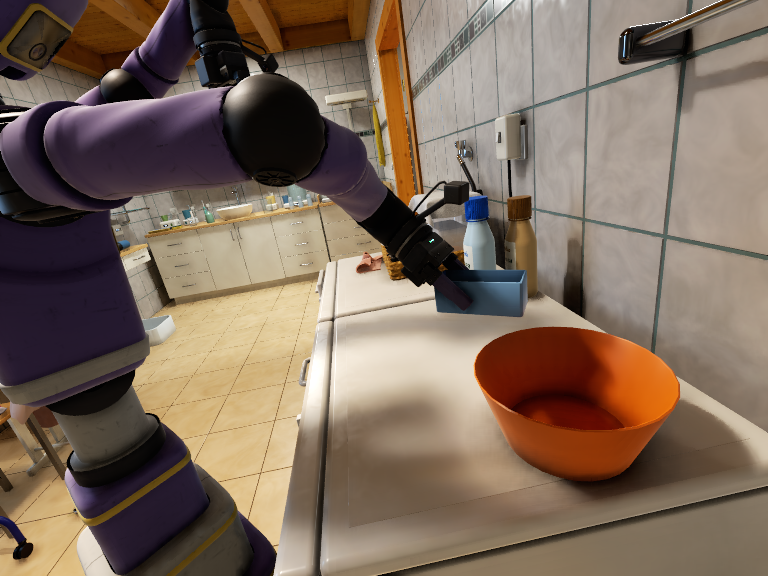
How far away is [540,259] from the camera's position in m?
0.969

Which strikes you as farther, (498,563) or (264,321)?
(264,321)

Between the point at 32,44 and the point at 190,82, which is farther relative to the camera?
the point at 190,82

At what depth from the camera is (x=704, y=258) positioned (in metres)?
0.507

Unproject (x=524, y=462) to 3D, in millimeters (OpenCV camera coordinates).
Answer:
(156, 194, 395)

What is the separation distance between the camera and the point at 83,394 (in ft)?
1.496

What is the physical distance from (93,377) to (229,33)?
51.9cm

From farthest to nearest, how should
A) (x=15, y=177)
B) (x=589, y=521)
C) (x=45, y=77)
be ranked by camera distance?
(x=45, y=77)
(x=589, y=521)
(x=15, y=177)

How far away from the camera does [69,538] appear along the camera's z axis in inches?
53.64

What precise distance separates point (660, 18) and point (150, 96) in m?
0.806

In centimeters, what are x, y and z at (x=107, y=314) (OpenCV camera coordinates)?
(-34.7, 3.3, 44.5)

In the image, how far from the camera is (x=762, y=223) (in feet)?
1.402

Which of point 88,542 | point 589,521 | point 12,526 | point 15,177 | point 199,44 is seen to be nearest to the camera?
point 15,177

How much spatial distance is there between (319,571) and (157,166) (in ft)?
1.274

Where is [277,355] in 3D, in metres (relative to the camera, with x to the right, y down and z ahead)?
(-0.756, 0.479, 2.514)

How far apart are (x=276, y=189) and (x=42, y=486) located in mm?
3330

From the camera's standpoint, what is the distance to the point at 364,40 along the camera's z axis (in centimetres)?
383.9

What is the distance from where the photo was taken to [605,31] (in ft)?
1.991

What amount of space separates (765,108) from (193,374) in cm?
280.8

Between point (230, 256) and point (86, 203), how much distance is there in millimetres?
3880

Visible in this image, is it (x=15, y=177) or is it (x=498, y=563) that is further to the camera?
(x=498, y=563)

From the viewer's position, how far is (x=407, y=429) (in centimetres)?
47.2

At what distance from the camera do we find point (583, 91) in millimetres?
688
